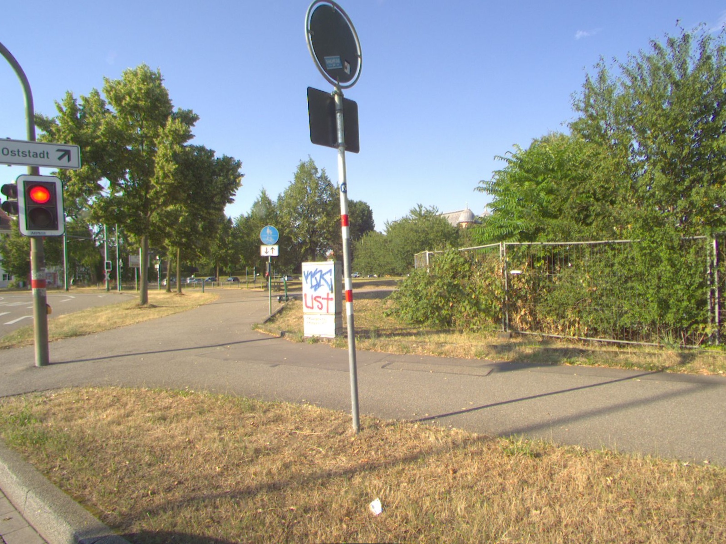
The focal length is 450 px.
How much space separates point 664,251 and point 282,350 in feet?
22.5

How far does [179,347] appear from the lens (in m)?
9.06

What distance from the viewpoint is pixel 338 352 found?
774 cm

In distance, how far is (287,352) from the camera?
25.9 ft

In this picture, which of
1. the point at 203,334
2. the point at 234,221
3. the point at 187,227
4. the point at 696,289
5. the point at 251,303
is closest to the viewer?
the point at 696,289

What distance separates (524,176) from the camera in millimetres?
10232

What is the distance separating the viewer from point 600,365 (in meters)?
6.23

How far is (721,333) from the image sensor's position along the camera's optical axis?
7.28 m

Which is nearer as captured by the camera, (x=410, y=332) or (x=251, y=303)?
(x=410, y=332)

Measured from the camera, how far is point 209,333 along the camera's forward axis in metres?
10.9

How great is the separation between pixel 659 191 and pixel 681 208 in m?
0.57

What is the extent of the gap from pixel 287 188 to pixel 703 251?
88.2ft

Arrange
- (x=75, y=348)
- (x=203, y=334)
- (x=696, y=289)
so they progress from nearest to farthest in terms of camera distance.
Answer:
(x=696, y=289), (x=75, y=348), (x=203, y=334)

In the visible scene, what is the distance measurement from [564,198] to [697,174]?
2.08 m

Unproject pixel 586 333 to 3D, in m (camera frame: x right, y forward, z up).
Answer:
(4.33, 8.66, -1.15)

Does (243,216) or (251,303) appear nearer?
(251,303)

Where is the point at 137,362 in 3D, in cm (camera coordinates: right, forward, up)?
(-382, 749, -148)

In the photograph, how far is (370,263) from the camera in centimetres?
7883

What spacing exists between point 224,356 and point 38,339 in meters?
5.93

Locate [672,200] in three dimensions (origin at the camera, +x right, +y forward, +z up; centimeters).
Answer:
(524, 762, 117)

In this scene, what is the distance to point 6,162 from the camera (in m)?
7.41

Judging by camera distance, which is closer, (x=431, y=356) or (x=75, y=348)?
(x=431, y=356)

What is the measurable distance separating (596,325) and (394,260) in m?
54.7
